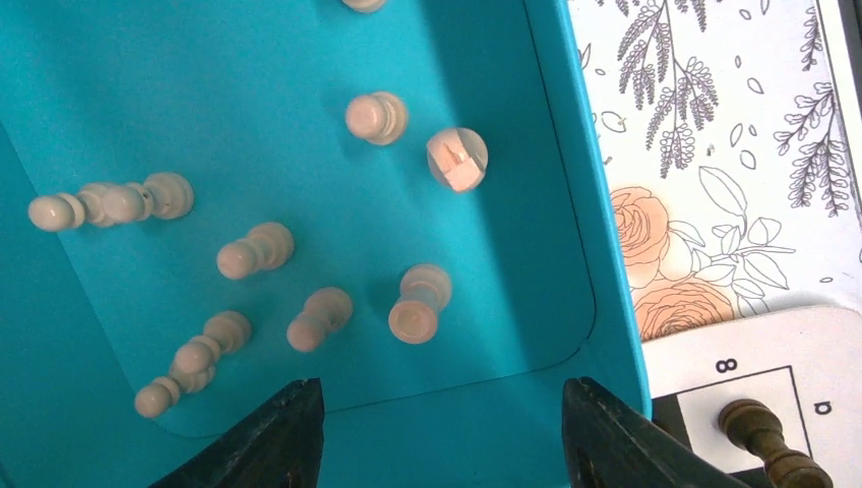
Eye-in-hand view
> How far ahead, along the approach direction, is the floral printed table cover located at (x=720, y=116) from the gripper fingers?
6.5cm
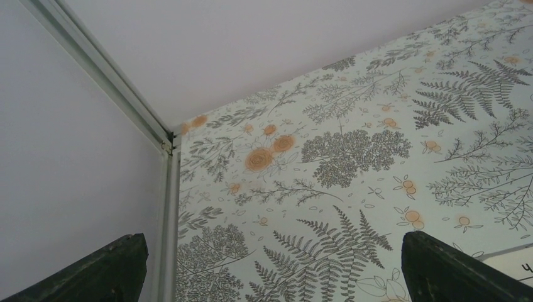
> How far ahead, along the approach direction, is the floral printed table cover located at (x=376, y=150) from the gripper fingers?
22.7cm
